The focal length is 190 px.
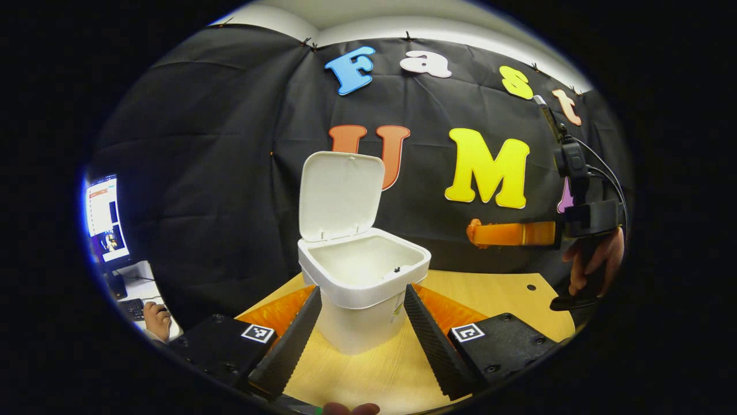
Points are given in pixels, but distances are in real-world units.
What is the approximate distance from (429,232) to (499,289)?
401 millimetres

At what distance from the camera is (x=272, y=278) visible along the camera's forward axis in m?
0.770

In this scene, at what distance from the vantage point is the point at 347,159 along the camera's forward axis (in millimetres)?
324

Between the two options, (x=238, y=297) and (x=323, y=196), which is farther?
(x=238, y=297)

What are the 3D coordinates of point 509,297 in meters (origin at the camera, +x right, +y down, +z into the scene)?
(0.523, 0.355, 0.464)

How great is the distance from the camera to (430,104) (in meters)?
0.564

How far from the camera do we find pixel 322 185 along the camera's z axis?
0.314 meters

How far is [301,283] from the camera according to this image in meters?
0.559

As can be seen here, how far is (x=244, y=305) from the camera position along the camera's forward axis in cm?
63.3

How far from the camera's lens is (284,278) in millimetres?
824

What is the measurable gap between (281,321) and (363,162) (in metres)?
0.328

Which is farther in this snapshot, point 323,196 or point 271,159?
point 271,159

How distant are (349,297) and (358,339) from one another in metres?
0.164

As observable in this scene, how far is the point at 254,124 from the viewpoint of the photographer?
0.560m

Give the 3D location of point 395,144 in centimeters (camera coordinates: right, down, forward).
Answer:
(9.8, -28.2, 62.9)

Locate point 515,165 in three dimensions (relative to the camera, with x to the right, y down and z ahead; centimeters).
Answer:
(55.8, -20.3, 51.3)

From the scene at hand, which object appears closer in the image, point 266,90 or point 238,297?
point 266,90

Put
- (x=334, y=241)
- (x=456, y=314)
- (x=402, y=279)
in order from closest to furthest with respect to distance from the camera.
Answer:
1. (x=456, y=314)
2. (x=402, y=279)
3. (x=334, y=241)

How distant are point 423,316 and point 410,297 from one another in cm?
3.2

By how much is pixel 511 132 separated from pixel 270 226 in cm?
111.2

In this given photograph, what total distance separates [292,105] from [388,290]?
0.851m

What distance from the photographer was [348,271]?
0.430 m

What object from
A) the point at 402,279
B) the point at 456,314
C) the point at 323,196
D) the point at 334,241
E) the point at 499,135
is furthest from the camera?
the point at 499,135
